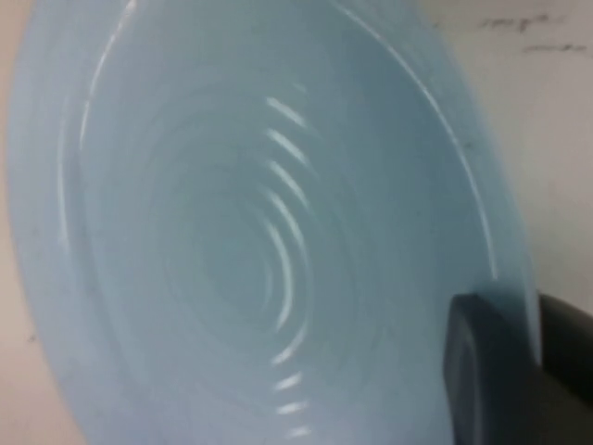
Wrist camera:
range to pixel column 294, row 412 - 187 millimeters
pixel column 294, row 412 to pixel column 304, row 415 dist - 4 millimeters
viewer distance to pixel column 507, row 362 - 82 millimeters
